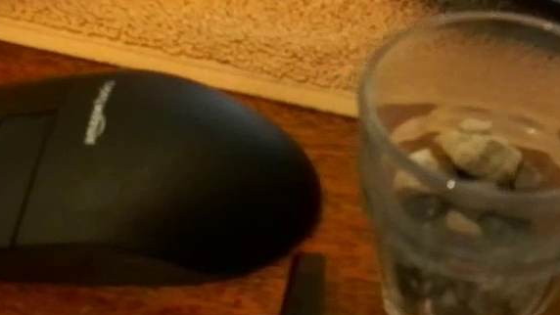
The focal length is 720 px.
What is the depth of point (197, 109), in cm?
17.2
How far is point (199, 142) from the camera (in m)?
0.167
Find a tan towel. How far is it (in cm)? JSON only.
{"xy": [242, 2], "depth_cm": 24.6}
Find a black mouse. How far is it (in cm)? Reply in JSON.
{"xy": [112, 178], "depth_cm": 15.9}
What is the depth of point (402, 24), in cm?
24.1
